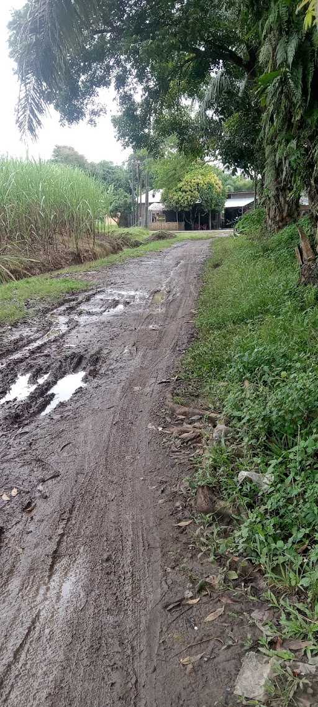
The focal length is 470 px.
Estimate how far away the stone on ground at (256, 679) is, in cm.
175.6
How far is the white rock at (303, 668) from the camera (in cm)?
174.3
